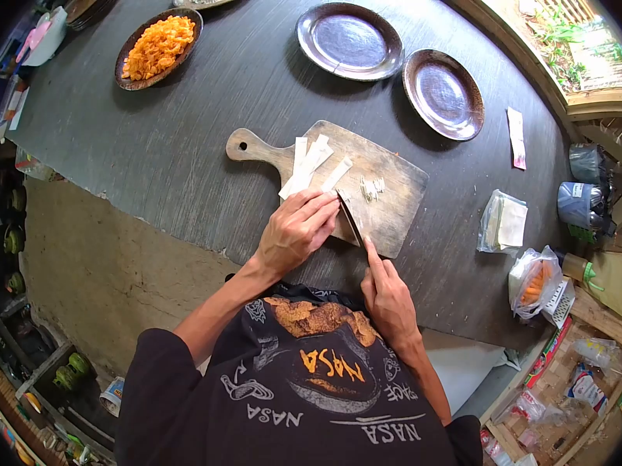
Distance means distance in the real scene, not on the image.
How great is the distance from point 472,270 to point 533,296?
9.39 inches

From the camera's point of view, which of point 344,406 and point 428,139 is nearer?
point 344,406

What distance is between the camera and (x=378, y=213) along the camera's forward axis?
1.219 ft

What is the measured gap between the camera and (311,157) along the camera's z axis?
340 millimetres

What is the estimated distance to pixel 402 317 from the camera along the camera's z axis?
0.32 m

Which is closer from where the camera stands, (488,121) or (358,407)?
(358,407)

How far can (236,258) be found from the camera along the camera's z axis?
373 millimetres

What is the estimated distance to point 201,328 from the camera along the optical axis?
0.32 metres

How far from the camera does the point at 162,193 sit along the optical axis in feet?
1.11

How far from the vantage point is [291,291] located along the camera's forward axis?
37.3cm

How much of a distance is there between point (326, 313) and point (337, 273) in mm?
107

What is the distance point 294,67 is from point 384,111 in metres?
0.17

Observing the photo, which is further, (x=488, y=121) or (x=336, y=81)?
(x=488, y=121)

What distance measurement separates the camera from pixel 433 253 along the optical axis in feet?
1.36

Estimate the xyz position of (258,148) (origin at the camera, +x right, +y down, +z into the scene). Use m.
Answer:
(-0.077, -0.125, 0.332)

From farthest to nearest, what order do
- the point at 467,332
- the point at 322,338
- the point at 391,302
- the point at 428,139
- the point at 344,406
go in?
the point at 467,332, the point at 428,139, the point at 391,302, the point at 322,338, the point at 344,406

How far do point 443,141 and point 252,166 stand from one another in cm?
34.9

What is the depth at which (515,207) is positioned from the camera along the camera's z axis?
1.278 feet

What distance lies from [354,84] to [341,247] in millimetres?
279

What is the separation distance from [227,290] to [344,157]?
0.27 m

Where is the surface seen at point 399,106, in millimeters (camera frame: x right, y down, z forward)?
(154, -224, 356)

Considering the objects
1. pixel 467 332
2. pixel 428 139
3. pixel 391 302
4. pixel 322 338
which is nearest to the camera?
pixel 322 338

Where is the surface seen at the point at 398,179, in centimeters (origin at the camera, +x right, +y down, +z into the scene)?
(14.3, -8.8, 36.5)
